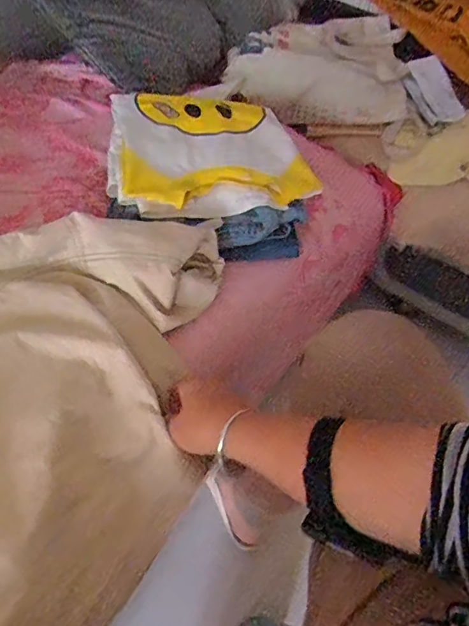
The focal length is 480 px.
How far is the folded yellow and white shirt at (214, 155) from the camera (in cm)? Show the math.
Endpoints: (107, 185), (322, 185)
Actual size ≈ 29.2 cm
Apparent size = 322 - 107 = 215 px
Distance = focal length * actual size / apparent size = 480 * 29.2 / 215 = 65.2 cm
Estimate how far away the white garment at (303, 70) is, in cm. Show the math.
Endpoints: (223, 72), (407, 72)
Actual size ≈ 34.9 cm
Apparent size = 407 - 223 = 184 px
Distance = focal length * actual size / apparent size = 480 * 34.9 / 184 = 91.0 cm
